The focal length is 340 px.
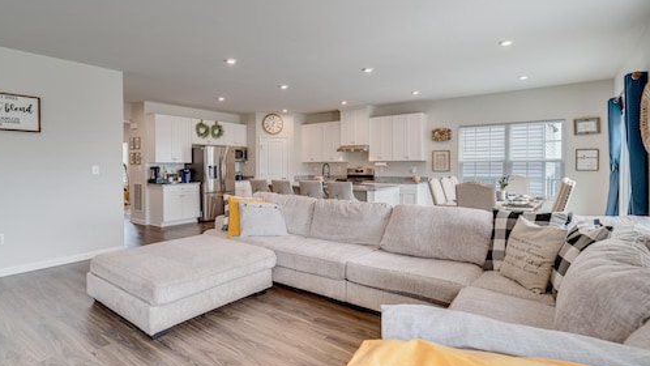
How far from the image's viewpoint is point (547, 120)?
615 cm

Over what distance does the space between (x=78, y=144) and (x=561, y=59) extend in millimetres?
6146

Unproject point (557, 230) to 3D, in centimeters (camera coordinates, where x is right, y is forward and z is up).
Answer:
(146, 230, -29)

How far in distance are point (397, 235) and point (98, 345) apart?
7.94 ft

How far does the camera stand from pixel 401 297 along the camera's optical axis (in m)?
2.63

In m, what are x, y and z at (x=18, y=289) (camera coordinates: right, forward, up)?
(-2.97, 3.07, -1.03)

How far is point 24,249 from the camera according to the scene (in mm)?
3597

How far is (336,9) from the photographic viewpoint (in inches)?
109

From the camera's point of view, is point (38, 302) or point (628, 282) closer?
point (628, 282)

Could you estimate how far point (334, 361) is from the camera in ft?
7.09

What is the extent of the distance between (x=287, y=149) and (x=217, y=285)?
6.16m

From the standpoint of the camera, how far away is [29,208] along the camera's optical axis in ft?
11.9

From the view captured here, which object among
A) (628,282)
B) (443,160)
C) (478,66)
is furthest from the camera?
(443,160)

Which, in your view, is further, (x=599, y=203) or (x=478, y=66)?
(x=599, y=203)

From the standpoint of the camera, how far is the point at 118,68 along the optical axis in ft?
13.8

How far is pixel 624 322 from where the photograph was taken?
3.86 ft

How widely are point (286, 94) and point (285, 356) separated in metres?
4.85

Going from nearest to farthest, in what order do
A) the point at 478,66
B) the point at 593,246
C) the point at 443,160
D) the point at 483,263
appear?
1. the point at 593,246
2. the point at 483,263
3. the point at 478,66
4. the point at 443,160

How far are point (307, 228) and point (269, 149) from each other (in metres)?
4.99

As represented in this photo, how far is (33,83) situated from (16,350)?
9.91 feet

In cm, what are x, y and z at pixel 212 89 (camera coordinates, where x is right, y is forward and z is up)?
(-193, 551, 159)

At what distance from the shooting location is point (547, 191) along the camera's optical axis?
629 cm

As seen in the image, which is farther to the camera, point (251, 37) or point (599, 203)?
point (599, 203)
